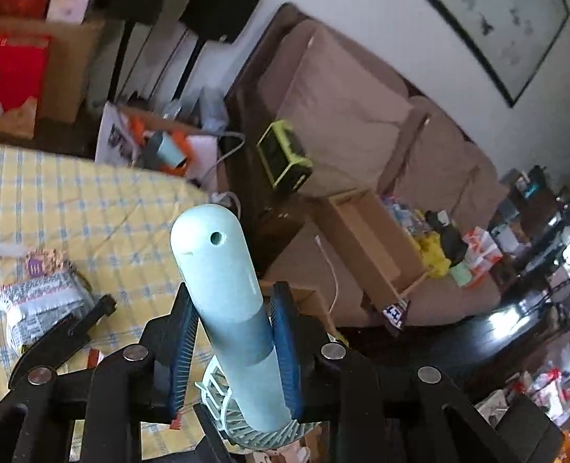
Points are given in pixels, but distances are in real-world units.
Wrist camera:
A straight line from the spot at <317, 358> to the spot at <508, 227> would be 274.1 cm long.
A straight line from the spot at <475, 213> to the spot at <327, 275> would be 138.2 cm long.
A straight line from the spot at <241, 376> to the spot at <343, 368> would be 4.7 cm long.
From the lens, the spot at <343, 368> is about 7.6 cm away.
From the camera's viewpoint, the closer of the spot at <73, 300> and the spot at <508, 227> is the spot at <73, 300>.
